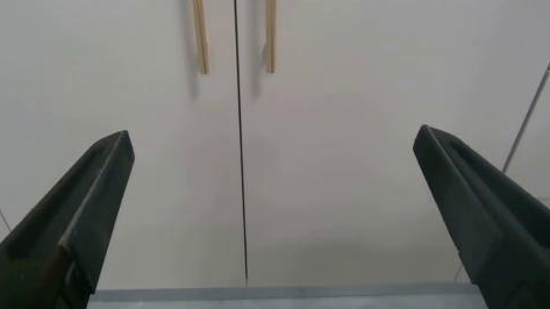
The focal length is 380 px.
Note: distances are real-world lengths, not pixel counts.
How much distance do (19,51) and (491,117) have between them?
60.4cm

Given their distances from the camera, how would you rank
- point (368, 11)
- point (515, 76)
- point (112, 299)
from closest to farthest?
1. point (368, 11)
2. point (515, 76)
3. point (112, 299)

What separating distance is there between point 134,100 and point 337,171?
29.7 cm

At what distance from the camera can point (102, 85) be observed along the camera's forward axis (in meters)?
0.458

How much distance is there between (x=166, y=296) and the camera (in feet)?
2.570

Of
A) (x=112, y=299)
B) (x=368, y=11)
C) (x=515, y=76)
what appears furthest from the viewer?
(x=112, y=299)

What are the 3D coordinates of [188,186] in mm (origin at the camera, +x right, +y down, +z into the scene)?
(-128, 48, 555)

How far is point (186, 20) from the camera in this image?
0.423 m

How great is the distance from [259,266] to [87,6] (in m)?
0.479

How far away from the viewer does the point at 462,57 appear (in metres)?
0.475

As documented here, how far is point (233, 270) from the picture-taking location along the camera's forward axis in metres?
0.668

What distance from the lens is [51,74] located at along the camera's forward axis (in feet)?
1.467

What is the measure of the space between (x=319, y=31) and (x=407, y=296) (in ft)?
2.073

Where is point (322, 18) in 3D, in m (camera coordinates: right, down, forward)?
(0.053, -0.154, 0.434)

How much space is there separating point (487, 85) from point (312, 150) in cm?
23.5

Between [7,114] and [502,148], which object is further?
[502,148]

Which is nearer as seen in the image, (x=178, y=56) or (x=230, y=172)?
(x=178, y=56)

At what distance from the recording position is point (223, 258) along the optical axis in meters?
0.648

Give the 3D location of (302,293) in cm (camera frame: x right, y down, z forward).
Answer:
(5.7, 29.1, 79.7)

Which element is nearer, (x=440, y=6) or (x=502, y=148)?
(x=440, y=6)

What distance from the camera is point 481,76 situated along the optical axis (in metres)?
0.492

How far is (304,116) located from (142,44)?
21.8cm

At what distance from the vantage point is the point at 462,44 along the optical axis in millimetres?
466
